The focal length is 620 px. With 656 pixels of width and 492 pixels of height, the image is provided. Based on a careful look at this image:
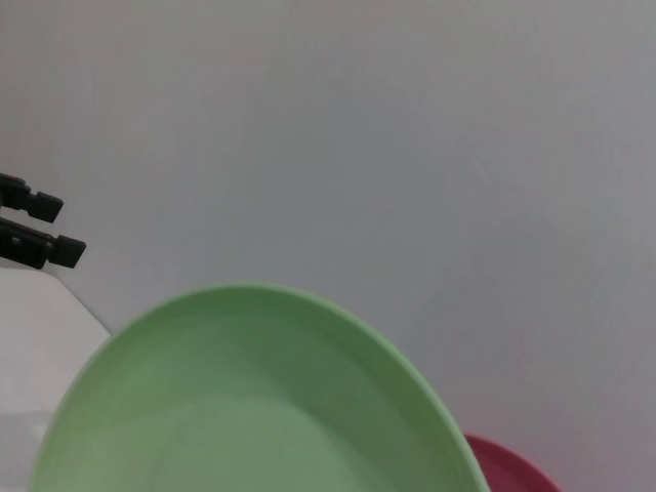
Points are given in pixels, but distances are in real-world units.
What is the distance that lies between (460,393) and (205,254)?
0.320 metres

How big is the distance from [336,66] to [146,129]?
280mm

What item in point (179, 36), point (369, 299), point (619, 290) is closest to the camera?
point (619, 290)

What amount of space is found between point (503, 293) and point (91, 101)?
58.1cm

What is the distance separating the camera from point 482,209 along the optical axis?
0.435m

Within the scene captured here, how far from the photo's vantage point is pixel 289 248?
1.871 ft

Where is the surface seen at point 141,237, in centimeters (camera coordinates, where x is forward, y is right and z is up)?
(71.2, -22.0, 1.2)

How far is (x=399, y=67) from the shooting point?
1.592 ft

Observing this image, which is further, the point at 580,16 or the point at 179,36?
the point at 179,36

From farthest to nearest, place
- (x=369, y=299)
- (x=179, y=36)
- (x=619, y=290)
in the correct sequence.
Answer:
(x=179, y=36) → (x=369, y=299) → (x=619, y=290)

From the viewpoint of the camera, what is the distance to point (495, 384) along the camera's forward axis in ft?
1.386

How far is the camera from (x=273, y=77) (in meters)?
0.586

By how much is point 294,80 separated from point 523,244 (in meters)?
0.268

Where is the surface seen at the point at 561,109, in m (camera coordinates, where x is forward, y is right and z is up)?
(0.397, 0.144, 0.088)

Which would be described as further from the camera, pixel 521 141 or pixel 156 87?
pixel 156 87

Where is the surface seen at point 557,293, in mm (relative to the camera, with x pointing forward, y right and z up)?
(398, 141, -29)

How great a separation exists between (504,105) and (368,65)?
0.131 m

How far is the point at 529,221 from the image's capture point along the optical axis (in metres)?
0.412

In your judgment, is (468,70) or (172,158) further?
(172,158)

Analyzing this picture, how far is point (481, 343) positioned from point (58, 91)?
66.0 cm

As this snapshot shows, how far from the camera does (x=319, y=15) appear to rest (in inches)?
21.63

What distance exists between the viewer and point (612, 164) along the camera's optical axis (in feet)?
1.231

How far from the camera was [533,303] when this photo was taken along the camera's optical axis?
408 millimetres
